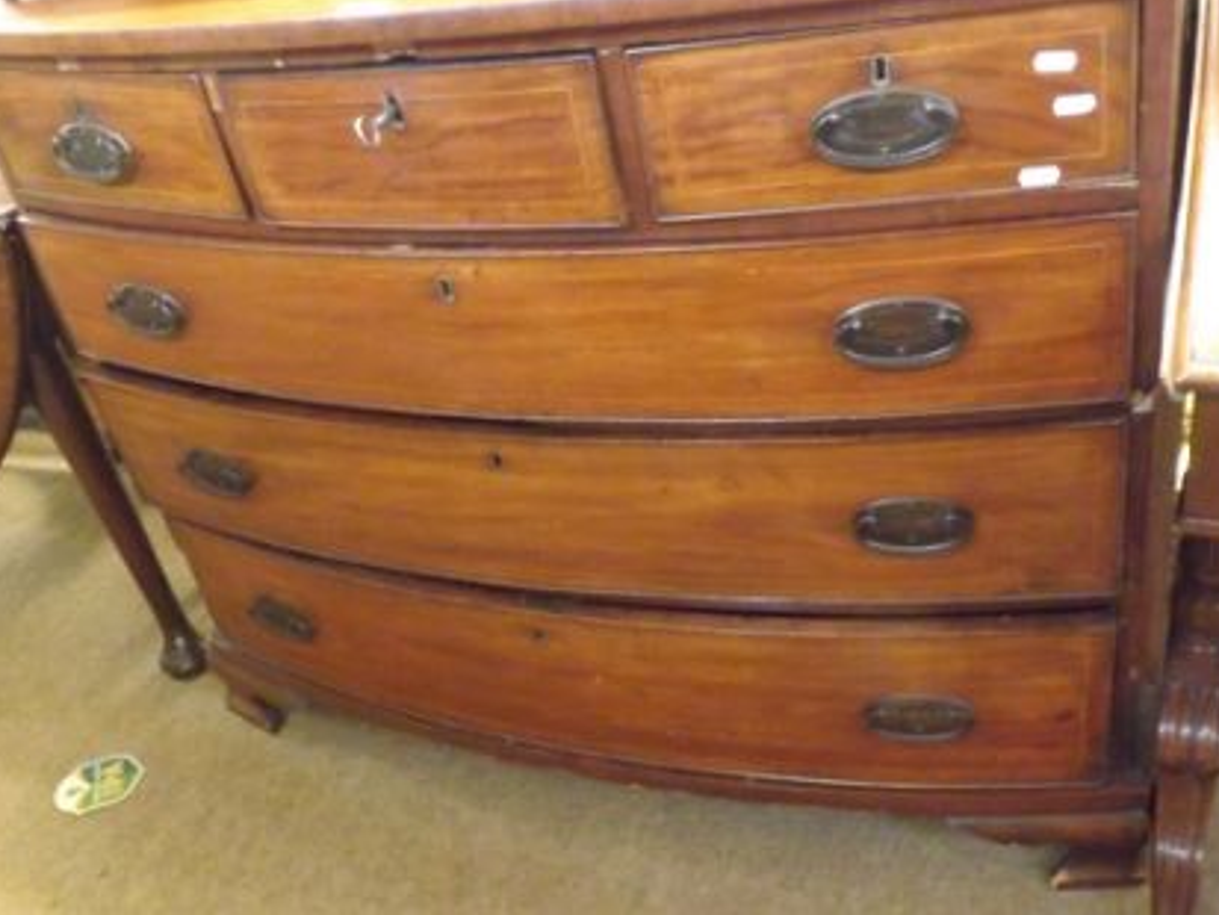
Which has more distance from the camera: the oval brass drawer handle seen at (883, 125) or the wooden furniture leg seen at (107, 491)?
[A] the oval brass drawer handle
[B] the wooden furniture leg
B
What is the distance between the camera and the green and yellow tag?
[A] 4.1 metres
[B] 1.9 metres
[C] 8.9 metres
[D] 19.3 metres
B
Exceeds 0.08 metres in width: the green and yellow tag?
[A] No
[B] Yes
A
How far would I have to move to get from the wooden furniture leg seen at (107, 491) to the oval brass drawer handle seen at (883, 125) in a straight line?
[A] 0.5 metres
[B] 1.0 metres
B
